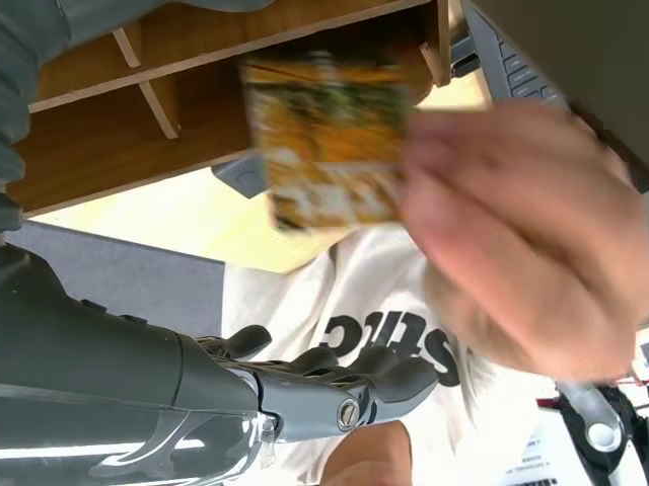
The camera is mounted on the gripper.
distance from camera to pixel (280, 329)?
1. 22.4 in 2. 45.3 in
1. 22.4 in
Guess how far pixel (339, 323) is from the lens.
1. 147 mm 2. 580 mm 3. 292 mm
2. 580 mm
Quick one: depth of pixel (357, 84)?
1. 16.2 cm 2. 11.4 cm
1. 16.2 cm
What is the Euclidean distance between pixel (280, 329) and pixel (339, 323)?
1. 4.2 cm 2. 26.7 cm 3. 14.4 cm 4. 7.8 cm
4. 7.8 cm
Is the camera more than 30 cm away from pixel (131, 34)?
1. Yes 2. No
2. No
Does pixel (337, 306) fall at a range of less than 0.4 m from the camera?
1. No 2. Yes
1. No
